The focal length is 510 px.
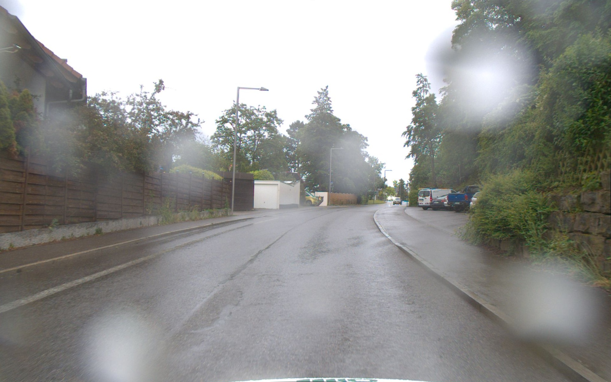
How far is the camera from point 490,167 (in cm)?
1617

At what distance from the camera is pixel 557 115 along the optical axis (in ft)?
36.5

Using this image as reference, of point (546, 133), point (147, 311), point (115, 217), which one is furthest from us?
point (115, 217)

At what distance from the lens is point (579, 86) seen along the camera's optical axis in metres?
10.1

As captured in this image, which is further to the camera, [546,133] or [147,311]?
[546,133]

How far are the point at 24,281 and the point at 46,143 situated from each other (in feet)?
16.5

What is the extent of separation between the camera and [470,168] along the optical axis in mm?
67634

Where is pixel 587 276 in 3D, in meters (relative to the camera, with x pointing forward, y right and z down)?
(8.54, 4.60, 1.39)

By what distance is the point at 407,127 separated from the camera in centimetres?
6935

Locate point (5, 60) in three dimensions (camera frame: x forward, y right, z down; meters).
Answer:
(15.29, -9.08, -3.60)

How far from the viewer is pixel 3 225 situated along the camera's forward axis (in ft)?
37.2

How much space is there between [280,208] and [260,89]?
17.4 metres

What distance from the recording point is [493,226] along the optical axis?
12938mm

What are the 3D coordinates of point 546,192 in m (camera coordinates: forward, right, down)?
(11.63, 5.33, 0.10)

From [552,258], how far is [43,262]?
9.88m

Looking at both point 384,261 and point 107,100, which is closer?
point 384,261

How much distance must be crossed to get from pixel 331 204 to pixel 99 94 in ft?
196

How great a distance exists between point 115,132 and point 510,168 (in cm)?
1165

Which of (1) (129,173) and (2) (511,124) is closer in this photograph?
(2) (511,124)

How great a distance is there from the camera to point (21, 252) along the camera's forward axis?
11437 millimetres

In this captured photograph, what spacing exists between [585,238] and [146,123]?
41.3 ft

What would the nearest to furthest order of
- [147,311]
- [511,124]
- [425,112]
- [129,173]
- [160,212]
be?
[147,311] < [511,124] < [129,173] < [160,212] < [425,112]

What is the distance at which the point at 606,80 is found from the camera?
9793 mm
